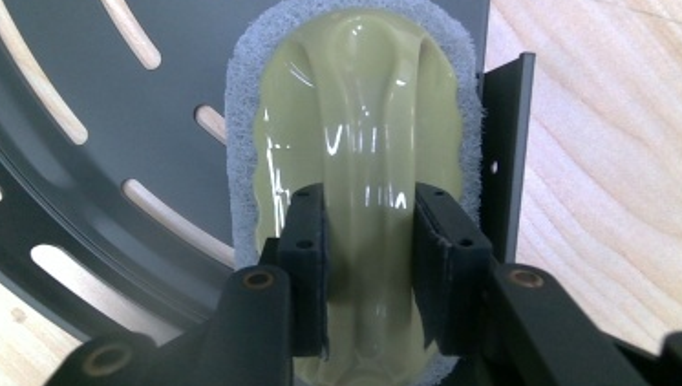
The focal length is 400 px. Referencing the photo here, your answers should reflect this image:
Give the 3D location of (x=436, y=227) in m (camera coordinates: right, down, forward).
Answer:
(0.020, 0.007, 0.084)

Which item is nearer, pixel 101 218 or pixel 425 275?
pixel 425 275

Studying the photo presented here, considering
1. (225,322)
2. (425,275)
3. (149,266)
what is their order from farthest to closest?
(149,266), (425,275), (225,322)

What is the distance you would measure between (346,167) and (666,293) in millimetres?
151

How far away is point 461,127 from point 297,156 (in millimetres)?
50

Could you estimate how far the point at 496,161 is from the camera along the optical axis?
4.70 inches

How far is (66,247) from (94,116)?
0.165ft

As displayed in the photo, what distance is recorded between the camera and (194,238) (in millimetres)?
154

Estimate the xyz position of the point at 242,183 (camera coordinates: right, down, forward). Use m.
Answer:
(-0.032, -0.003, 0.130)

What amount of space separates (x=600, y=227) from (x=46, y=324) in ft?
0.74

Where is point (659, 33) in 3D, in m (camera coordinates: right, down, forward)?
(0.112, -0.056, 0.141)

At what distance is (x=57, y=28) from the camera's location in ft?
0.47

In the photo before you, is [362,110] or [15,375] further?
[15,375]

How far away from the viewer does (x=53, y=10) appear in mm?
141

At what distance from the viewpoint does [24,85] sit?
144 mm

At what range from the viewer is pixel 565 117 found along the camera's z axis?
14.7 cm

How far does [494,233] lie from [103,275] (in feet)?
0.48

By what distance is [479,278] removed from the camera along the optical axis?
7.7 centimetres

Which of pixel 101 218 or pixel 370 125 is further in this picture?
pixel 101 218

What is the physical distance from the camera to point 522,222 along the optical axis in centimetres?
15.4

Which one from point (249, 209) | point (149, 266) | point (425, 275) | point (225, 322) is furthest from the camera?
point (149, 266)

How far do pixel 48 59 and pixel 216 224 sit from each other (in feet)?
0.28

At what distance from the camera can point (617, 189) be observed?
5.95 inches
